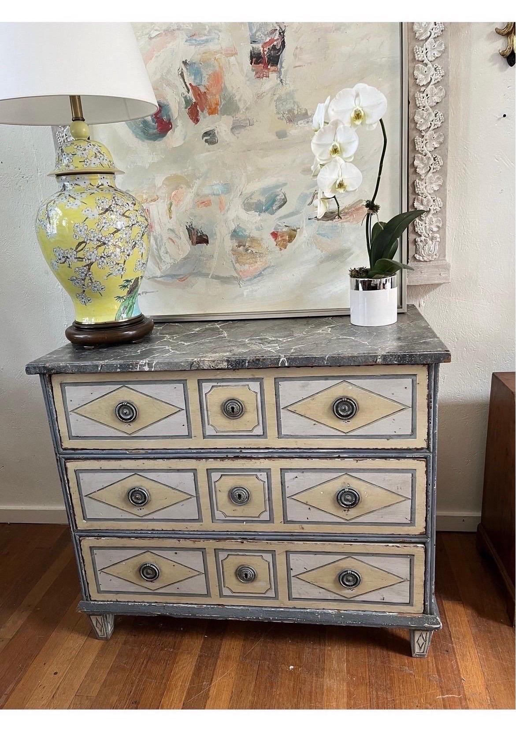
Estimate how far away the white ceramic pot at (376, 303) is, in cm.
151.7
